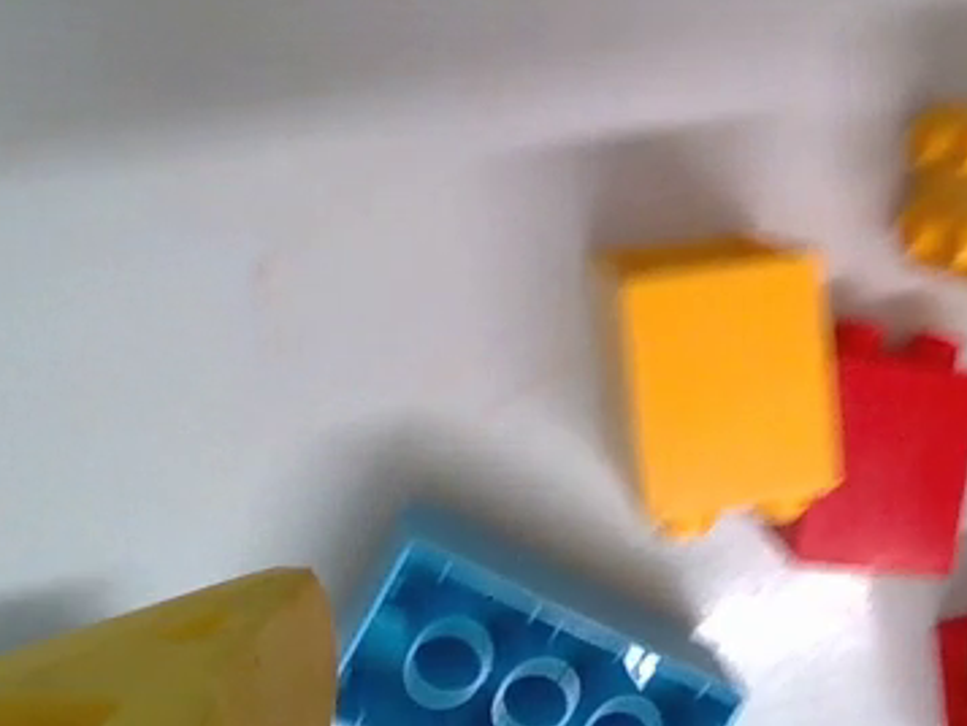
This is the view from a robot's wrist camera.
Input: Answer false or true: the small blue brick at (499, 667) is to the right of the red block at (908, 402).
Output: False
Input: Which way, left or right in the camera view, would the red block at (908, 402) need to slide to close the horizontal gap with the small blue brick at (499, 667)?
Output: Left
